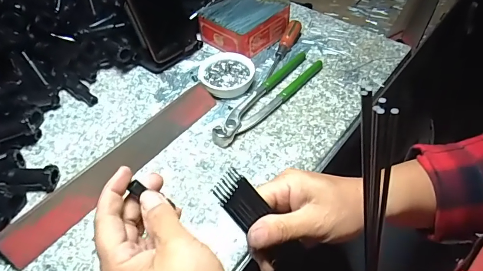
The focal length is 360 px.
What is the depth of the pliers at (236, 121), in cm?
47.6
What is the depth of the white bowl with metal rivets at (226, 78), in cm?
48.8
